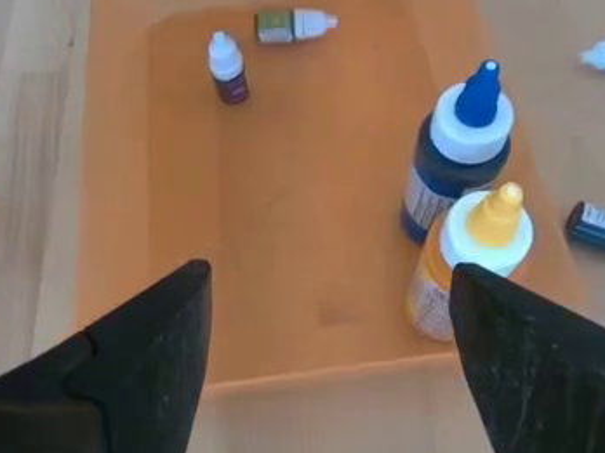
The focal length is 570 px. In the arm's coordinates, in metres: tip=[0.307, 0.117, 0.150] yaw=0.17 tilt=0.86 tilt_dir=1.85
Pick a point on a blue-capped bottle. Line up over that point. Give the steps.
Blue-capped bottle: pixel (461, 155)
Spot straight below the gripper: (355, 414)
Error right in the picture ≈ 0.044 m
Error up in the picture ≈ 0.076 m
Picture right, in the arm's axes = (cos(yaw), sin(yaw)) = (cos(0.17), sin(0.17)) = (0.986, 0.169)
Picture up, in the arm's axes = (-sin(yaw), cos(yaw)) = (-0.169, 0.986)
Move = error right × picture right + error up × picture up = 0.044 × (0.986, 0.169) + 0.076 × (-0.169, 0.986) = (0.031, 0.082) m
Target = tip + move = (0.307, 0.117) + (0.031, 0.082) = (0.338, 0.199) m
Distance to move = √(0.031² + 0.082²) = 0.088 m
Lined up to begin with (within 0.02 m)? 0.088 ≥ 0.02, so no
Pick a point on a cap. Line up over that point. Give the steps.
Cap: pixel (477, 103)
Spot straight below the gripper: (355, 414)
Error right in the picture ≈ 0.048 m
Error up in the picture ≈ 0.084 m
Picture right, in the arm's axes = (cos(yaw), sin(yaw)) = (cos(0.17), sin(0.17)) = (0.986, 0.169)
Picture up, in the arm's axes = (-sin(yaw), cos(yaw)) = (-0.169, 0.986)
Move = error right × picture right + error up × picture up = 0.048 × (0.986, 0.169) + 0.084 × (-0.169, 0.986) = (0.033, 0.091) m
Target = tip + move = (0.307, 0.117) + (0.033, 0.091) = (0.340, 0.208) m
Distance to move = √(0.033² + 0.091²) = 0.097 m
Lined up to begin with (within 0.02 m)? 0.097 ≥ 0.02, so no
